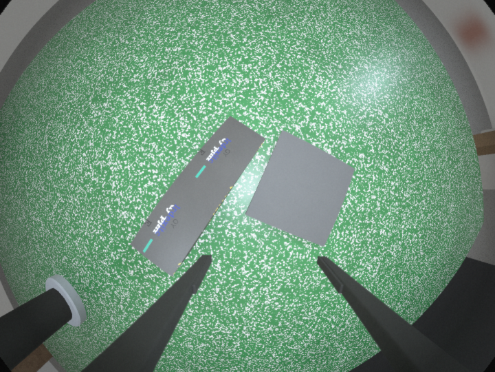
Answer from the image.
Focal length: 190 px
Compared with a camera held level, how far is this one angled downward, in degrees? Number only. 88
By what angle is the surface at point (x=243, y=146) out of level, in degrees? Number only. 19
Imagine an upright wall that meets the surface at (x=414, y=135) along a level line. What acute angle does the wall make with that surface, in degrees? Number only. 90
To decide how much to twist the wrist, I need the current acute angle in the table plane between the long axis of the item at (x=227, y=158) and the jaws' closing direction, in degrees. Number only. 58
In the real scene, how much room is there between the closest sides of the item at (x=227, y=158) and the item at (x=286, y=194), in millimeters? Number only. 11
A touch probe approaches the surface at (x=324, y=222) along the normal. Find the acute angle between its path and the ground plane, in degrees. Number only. 90
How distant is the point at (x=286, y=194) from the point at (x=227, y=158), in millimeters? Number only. 62
